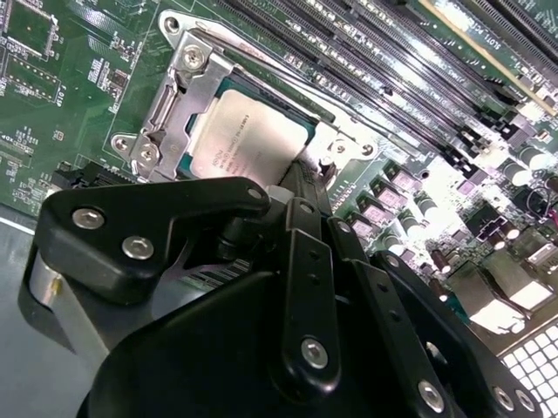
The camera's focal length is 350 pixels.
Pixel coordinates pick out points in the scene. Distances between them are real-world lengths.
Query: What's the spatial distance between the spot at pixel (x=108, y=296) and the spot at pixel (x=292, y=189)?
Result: 8.5 cm
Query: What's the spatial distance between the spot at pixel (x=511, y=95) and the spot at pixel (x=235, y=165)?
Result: 11.0 cm
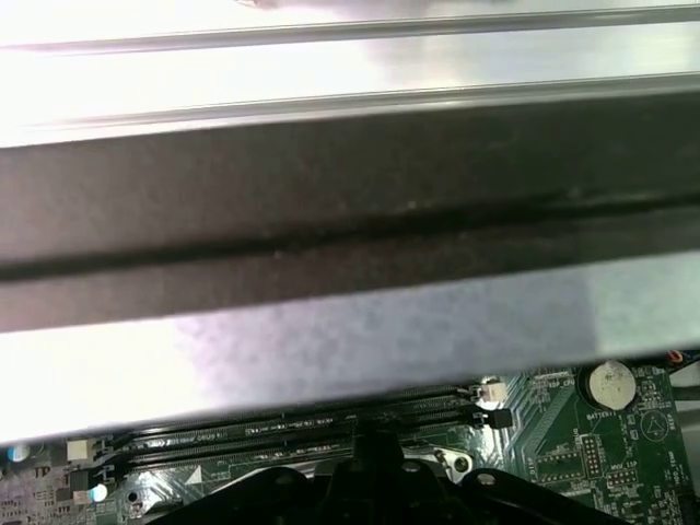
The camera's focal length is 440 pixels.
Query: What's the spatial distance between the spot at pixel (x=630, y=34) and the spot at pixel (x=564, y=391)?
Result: 18.0 cm
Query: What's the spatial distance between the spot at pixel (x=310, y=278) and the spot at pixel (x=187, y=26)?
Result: 22.2 cm
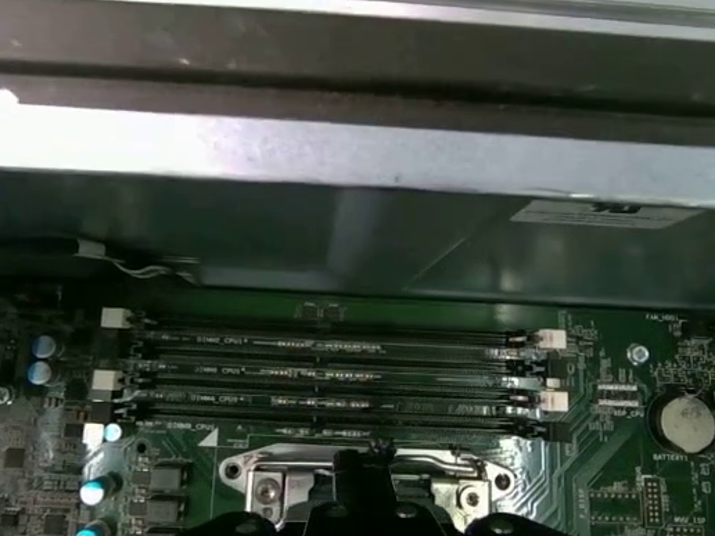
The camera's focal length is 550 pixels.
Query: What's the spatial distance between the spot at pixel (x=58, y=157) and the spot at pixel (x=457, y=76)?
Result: 4.1 cm
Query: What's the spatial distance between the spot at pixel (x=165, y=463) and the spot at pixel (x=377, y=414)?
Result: 7.6 cm
